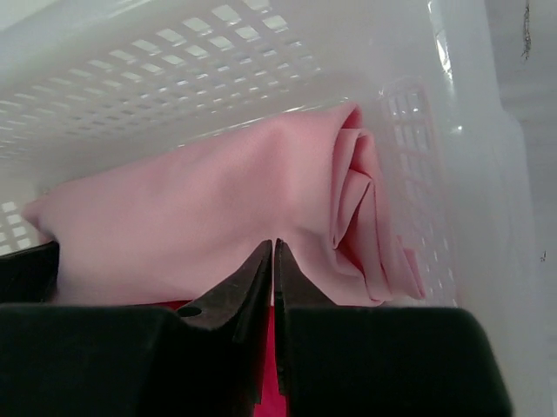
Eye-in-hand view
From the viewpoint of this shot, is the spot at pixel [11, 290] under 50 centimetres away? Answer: Yes.
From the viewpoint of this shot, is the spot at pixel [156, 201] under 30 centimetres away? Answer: Yes.
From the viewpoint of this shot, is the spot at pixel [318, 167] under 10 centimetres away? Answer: No.
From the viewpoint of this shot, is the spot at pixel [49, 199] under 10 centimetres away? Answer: No.
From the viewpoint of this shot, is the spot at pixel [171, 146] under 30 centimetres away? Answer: Yes.
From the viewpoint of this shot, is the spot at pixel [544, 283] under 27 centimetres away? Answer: Yes.
